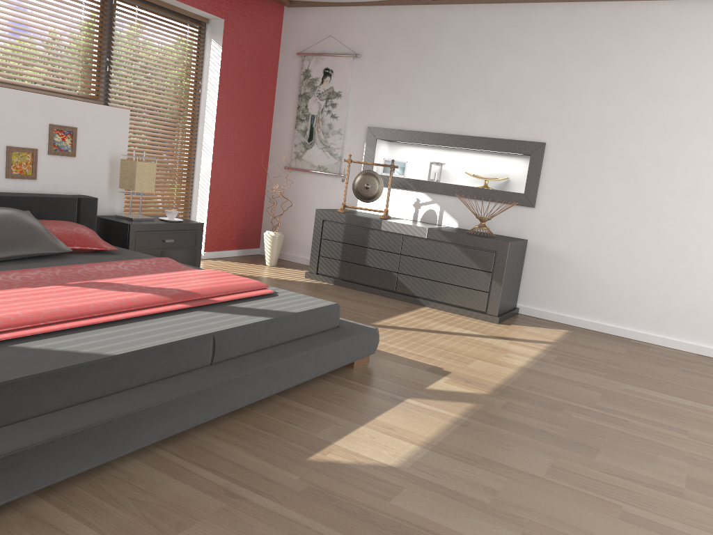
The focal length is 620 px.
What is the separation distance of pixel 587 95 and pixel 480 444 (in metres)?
3.25

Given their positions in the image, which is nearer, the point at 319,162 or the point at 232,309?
the point at 232,309

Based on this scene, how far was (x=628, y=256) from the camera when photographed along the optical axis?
459cm

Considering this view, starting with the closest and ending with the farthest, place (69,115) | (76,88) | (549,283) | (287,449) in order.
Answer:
1. (287,449)
2. (69,115)
3. (76,88)
4. (549,283)

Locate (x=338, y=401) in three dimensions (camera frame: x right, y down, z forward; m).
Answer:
(-0.08, 0.58, 2.65)

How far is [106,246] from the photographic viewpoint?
3640mm

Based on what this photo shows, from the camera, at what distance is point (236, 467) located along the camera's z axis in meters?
1.98

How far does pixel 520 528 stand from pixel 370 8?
4.79 meters

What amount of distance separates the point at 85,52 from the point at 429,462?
3.95 m

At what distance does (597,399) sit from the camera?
3.12m

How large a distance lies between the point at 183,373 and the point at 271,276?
9.97 ft

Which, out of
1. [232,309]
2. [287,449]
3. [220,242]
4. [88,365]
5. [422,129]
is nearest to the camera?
[88,365]

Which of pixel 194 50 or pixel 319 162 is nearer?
pixel 194 50

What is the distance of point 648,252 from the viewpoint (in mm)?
4515

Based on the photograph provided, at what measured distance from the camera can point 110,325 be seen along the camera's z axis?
2272mm

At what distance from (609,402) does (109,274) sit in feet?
8.37

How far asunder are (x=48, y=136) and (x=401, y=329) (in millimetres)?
2635

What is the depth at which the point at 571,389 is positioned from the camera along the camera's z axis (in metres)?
3.23

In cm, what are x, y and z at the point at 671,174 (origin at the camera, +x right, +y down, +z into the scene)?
(225, -66, 440)

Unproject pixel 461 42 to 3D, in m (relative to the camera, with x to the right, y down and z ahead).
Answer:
(0.87, -1.86, 5.10)

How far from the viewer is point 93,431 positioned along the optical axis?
175cm

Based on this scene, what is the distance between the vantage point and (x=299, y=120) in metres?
5.95

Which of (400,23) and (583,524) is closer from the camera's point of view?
(583,524)
